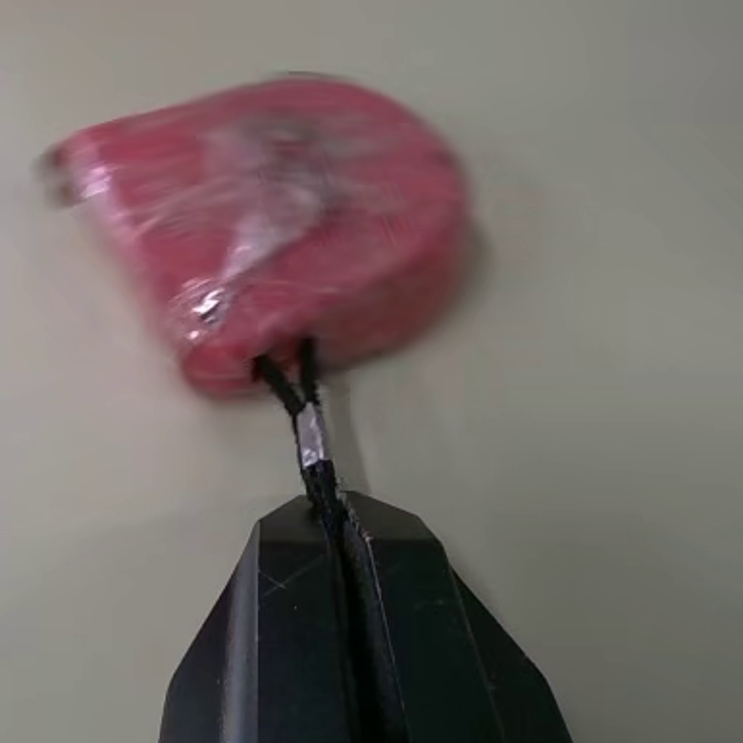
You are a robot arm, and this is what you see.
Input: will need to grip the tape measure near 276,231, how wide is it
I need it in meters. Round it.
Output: 0.06 m
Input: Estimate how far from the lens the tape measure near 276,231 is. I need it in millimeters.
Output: 113 mm
